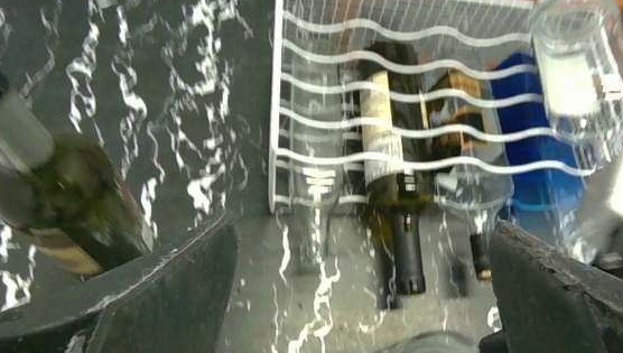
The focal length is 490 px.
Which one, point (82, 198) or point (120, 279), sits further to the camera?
point (82, 198)

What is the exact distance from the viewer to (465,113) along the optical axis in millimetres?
517

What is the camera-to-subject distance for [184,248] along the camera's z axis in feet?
0.384

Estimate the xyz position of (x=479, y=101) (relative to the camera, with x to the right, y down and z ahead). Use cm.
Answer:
(18.9, -8.5, 52.7)

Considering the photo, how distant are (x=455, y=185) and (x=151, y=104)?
1.200ft

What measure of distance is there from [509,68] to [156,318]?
53.9 centimetres

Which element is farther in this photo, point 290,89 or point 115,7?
point 115,7

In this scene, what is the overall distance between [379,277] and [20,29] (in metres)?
0.511

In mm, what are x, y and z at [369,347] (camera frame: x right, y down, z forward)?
(59, 171, 481)

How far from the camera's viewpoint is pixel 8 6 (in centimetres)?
62.4

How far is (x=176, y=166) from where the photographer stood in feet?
1.805

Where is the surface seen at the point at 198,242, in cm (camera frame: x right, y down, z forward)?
(-2.7, 1.6, 12.3)

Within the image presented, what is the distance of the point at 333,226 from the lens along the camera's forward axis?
535mm

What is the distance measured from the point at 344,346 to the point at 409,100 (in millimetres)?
266

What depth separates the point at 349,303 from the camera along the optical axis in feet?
1.638

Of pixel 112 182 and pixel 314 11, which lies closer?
pixel 112 182

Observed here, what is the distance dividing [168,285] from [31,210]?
0.841 ft

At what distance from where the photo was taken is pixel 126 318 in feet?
0.287

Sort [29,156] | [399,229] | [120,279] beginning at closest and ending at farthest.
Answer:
[120,279] < [29,156] < [399,229]

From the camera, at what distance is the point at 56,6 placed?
0.632 meters

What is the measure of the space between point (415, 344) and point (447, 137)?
0.716ft

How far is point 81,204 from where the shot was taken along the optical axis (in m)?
0.331

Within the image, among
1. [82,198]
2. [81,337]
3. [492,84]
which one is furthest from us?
[492,84]
